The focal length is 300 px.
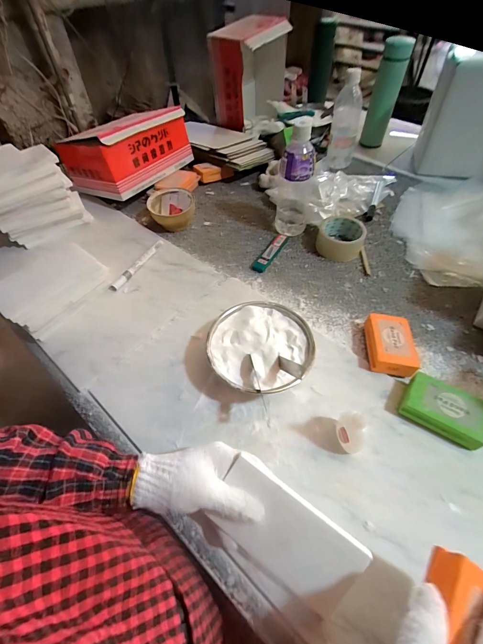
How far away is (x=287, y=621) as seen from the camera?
0.293m

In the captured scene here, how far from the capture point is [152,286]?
0.552 m

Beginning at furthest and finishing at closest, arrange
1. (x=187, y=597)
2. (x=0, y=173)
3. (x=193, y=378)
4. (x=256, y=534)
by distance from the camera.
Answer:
(x=0, y=173)
(x=193, y=378)
(x=256, y=534)
(x=187, y=597)

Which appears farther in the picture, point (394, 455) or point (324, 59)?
point (324, 59)

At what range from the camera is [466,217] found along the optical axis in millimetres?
633

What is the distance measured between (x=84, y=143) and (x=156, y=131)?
0.154 m

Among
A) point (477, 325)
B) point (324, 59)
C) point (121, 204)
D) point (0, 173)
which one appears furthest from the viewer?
point (324, 59)

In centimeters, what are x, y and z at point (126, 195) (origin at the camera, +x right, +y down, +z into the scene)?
(-25.1, -27.6, 66.3)

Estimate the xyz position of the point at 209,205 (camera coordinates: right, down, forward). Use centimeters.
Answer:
(-7.6, -27.4, 71.1)

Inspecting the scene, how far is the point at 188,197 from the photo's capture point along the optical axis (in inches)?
25.62

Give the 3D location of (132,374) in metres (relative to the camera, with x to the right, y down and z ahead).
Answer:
(-0.164, 0.079, 0.454)

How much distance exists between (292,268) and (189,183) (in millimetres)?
345

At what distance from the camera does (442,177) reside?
74.9 cm

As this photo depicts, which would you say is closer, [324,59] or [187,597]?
[187,597]

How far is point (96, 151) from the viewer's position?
63.4cm

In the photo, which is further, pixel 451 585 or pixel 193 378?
pixel 193 378

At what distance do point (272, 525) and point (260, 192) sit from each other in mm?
675

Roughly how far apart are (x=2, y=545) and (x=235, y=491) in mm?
191

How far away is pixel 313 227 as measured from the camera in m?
0.650

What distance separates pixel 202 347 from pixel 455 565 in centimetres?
35.9

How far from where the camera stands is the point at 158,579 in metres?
0.232

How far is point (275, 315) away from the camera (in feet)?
1.484

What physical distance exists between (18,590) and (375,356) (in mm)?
423
